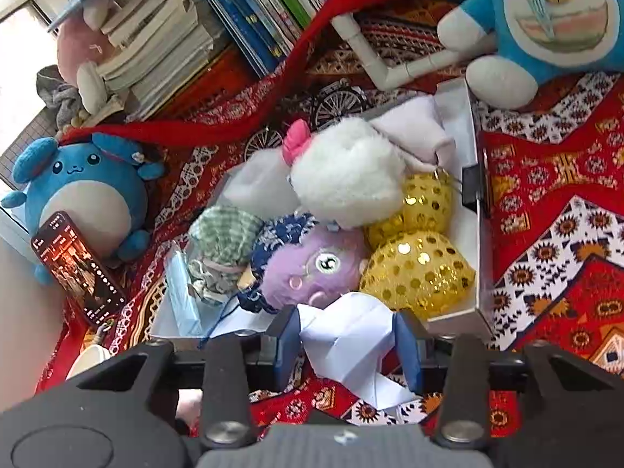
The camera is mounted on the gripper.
<question>the fluffy white plush located at (x=349, y=176), width</question>
<answer>7.2 cm</answer>
<question>what is distance between the purple plush located at (x=313, y=273) and the phone located at (x=59, y=245)</question>
<answer>43.0 cm</answer>
<question>Which is more close to camera, the purple plush located at (x=313, y=273) or the phone located at (x=59, y=245)?</question>
<answer>The purple plush</answer>
